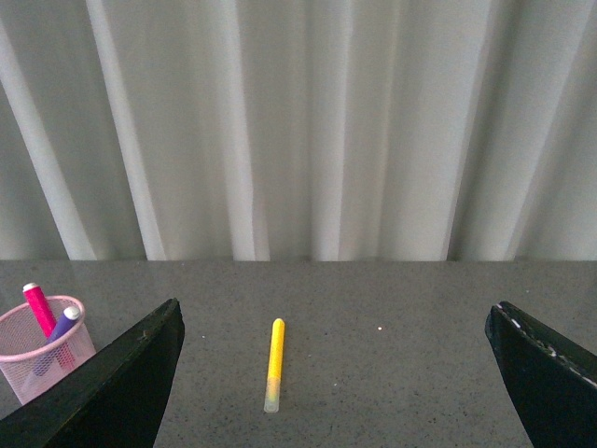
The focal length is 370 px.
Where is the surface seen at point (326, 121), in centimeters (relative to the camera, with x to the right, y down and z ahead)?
(4.1, -15.7, 54.7)

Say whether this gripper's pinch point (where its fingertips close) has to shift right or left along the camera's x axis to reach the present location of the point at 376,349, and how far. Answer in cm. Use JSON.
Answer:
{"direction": "right", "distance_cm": 9.1}

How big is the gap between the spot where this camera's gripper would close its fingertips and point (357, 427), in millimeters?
337

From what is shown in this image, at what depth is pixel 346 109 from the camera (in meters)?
0.515

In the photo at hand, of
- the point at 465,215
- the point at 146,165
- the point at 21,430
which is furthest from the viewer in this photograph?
the point at 465,215

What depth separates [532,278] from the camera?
1.972 ft

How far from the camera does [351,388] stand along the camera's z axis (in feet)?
1.377

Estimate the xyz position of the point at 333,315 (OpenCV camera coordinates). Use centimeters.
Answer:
(4.9, 12.3, 52.8)

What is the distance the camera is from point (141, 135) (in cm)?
53.7

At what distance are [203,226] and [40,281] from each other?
278 mm

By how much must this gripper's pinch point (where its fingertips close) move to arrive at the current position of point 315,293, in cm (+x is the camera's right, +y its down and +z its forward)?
(1.8, 7.8, 47.2)

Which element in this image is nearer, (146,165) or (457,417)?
(457,417)

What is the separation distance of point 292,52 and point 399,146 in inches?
8.55

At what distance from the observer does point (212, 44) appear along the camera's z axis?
0.492 metres

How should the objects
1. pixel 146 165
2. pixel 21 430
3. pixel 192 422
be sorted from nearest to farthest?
1. pixel 21 430
2. pixel 192 422
3. pixel 146 165

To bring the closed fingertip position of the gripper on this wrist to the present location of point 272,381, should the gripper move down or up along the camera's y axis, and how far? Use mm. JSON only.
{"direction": "down", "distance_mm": 151}

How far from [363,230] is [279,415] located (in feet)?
1.182

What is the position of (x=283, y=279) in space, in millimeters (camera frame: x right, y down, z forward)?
(-26, 83, 607)

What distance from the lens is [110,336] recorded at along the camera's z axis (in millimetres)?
495

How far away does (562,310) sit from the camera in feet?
1.750

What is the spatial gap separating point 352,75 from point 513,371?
1.549ft

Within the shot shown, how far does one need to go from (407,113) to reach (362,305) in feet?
0.976

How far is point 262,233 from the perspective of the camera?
2.099 feet

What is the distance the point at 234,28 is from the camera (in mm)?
453

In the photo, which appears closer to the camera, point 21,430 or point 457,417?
point 21,430

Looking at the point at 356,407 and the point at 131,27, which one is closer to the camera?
the point at 356,407

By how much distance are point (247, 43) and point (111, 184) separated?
1.143ft
